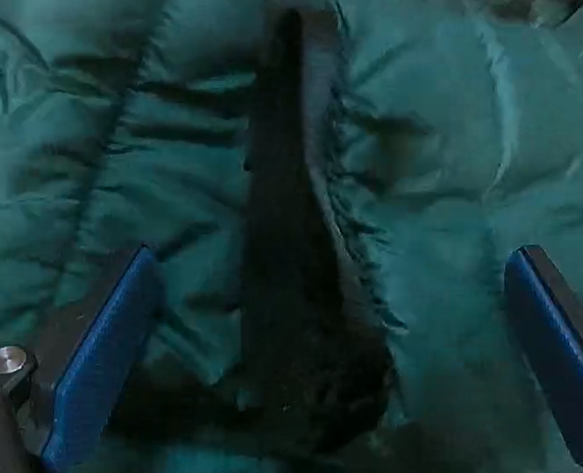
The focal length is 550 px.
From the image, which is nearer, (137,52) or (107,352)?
(107,352)

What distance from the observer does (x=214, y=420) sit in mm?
121

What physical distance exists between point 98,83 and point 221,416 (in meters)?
0.084

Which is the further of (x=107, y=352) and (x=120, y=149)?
(x=120, y=149)

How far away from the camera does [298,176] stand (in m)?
0.109

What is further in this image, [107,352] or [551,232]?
[551,232]

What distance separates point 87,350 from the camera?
8.4cm

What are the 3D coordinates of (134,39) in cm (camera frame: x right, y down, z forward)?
(-4.0, -4.8, 12.7)

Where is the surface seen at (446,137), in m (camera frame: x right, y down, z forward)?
(0.037, -0.023, 0.125)

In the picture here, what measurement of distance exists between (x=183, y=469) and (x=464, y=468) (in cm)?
6.3

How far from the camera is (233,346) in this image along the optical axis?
0.392ft

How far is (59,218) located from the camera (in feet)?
0.378

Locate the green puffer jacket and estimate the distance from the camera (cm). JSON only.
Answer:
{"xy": [1, 90], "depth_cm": 11.8}

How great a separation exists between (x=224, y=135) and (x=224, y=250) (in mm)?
29

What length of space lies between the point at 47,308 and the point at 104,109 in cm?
5.0

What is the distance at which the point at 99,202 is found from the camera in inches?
4.72

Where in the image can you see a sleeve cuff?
(337, 160)

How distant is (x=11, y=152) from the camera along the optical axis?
0.381 feet

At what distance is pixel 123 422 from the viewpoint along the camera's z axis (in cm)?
11.7
